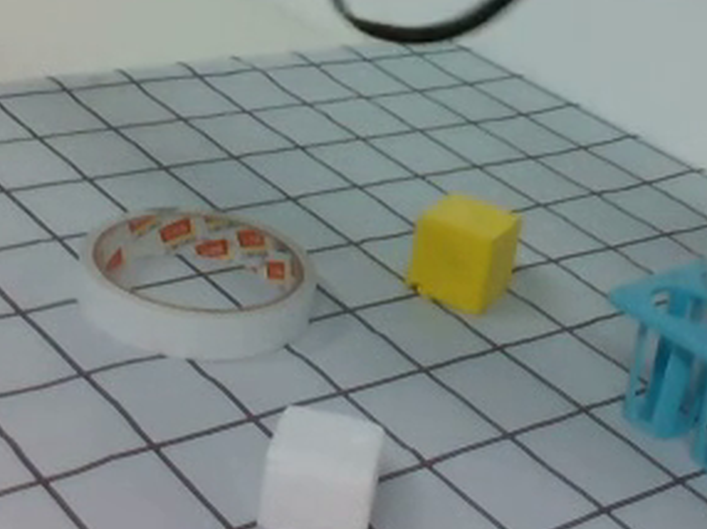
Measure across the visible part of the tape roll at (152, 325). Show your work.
Real span ≈ 8.7 cm
Edges: (83, 273), (312, 298)
Span in pixels = sqrt((312 - 83)^2 + (298 - 273)^2) = 230 px
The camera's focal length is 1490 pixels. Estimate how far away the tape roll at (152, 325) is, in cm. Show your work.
Depth = focal length * real span / span in pixels = 1490 * 8.7 / 230 = 56.4 cm
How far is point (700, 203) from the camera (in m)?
0.78
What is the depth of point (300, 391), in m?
0.54
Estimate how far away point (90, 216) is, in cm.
63.8
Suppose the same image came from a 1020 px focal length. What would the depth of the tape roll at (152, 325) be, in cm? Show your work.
Depth = focal length * real span / span in pixels = 1020 * 8.7 / 230 = 38.6 cm
